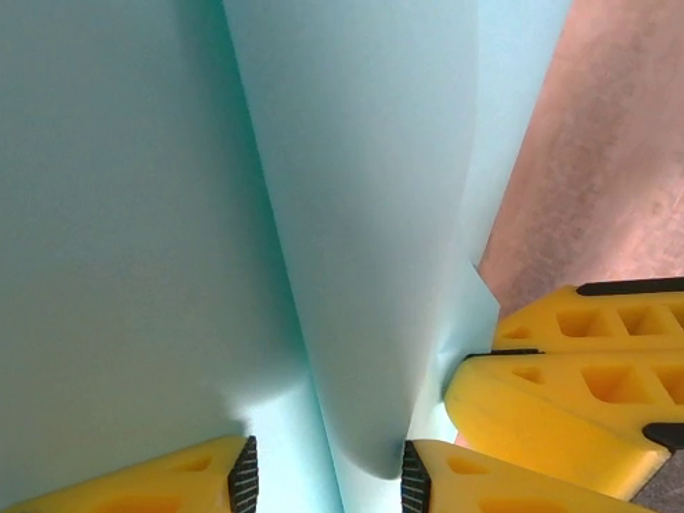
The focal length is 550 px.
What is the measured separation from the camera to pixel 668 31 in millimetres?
151

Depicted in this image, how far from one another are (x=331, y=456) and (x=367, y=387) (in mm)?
26

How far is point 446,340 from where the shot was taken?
0.110 m

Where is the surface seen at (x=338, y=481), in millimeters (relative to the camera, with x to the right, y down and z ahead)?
(-1, 46, 109)

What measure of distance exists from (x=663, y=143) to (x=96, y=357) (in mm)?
194

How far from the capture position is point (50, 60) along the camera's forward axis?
49 mm

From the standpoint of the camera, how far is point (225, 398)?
0.275 feet

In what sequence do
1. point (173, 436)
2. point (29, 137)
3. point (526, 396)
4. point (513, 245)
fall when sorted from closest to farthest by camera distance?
point (29, 137) < point (173, 436) < point (526, 396) < point (513, 245)

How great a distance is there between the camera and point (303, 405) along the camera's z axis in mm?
99

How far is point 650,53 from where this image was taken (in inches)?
5.80

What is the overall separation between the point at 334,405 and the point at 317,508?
0.038 metres

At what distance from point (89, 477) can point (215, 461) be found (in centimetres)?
1.7

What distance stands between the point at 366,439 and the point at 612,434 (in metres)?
0.042

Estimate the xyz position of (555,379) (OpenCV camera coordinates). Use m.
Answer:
(0.041, 0.024, 0.106)

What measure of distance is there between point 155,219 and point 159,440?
0.035 meters

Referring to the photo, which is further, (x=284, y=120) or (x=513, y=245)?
(x=513, y=245)

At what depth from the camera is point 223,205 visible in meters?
0.069

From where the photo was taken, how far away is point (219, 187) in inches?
2.65

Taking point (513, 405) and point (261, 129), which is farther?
point (513, 405)

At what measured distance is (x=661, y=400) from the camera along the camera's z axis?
0.325 feet

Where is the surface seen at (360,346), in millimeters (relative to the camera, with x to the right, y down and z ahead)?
(3, 14, 84)

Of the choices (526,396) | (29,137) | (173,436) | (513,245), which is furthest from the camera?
(513,245)

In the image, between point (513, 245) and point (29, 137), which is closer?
point (29, 137)
